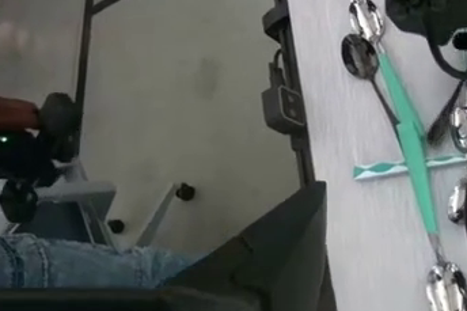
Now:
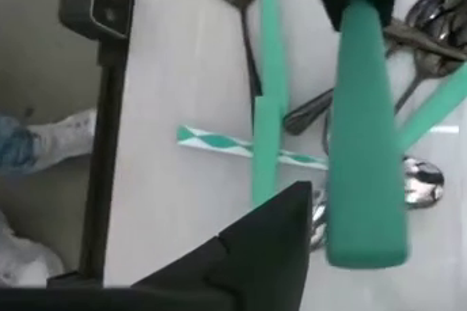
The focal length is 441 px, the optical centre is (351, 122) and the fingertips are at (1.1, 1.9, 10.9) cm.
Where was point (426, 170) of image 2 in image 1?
out of view
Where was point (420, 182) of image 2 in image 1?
out of view
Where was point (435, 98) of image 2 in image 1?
out of view
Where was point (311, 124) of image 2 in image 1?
[441, 132]
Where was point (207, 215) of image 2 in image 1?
[389, 222]
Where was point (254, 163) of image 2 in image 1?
[411, 173]
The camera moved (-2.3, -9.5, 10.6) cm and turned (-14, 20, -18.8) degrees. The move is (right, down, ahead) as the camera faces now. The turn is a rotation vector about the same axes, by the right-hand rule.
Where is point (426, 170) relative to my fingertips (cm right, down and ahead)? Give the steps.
Same point in image 1: out of view, so can't triangulate
Depth by eye ~ 31.7 cm
Right of the camera = (x - centre x) * depth / focal length = (426 - 351) * 31.7 / 441 = 5.4 cm
Down from the camera = (y - centre y) * depth / focal length = (170 - 122) * 31.7 / 441 = 3.5 cm
From the fingertips = (right, down, depth) - fingertips = (5.4, 3.5, 31.7) - (1.1, 1.9, 10.9) = (4.3, 1.6, 20.8) cm
Between the fingers? no
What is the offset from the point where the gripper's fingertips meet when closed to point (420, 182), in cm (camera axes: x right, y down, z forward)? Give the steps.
Same point in image 1: out of view, so can't triangulate
Depth by eye ~ 31.2 cm
Right of the camera = (x - centre x) * depth / focal length = (420 - 351) * 31.2 / 441 = 4.9 cm
Down from the camera = (y - centre y) * depth / focal length = (182 - 122) * 31.2 / 441 = 4.2 cm
From the fingertips = (right, down, depth) - fingertips = (4.9, 4.2, 31.2) - (1.1, 1.9, 10.9) = (3.8, 2.3, 20.3) cm
Between the fingers? no
